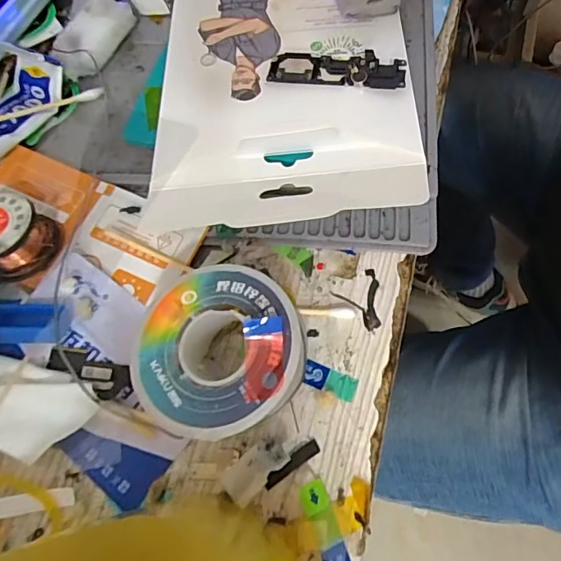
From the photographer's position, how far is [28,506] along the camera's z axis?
0.643 ft

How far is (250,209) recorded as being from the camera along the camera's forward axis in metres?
0.193

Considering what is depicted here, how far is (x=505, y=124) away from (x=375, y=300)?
0.386 metres

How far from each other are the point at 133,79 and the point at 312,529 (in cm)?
21.6

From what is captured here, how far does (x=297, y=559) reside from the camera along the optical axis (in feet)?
0.583

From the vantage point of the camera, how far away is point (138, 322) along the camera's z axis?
20.8 cm

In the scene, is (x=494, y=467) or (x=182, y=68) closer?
(x=182, y=68)

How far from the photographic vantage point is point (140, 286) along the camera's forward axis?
210 mm

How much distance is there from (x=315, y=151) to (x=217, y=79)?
65 mm

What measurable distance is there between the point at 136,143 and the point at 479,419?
320mm

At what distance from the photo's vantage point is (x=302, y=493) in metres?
0.182

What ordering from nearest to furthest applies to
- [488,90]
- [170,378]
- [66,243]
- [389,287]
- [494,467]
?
[170,378], [389,287], [66,243], [494,467], [488,90]

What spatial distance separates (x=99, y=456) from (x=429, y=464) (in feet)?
0.890

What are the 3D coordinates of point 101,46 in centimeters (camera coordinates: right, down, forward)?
(-8.9, -12.1, 24.1)

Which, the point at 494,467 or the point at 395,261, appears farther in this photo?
the point at 494,467

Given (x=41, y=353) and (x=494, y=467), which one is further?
(x=494, y=467)

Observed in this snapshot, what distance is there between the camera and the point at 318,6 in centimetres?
22.6

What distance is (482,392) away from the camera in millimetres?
379

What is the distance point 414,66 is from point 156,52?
0.449ft

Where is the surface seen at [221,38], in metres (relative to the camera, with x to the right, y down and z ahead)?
(-0.030, -0.125, 0.231)

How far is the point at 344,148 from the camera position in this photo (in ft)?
0.656

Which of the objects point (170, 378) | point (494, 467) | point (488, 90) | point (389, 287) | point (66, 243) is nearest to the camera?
point (170, 378)

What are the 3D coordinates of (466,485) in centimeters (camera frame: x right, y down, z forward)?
(14.9, 15.7, 37.9)
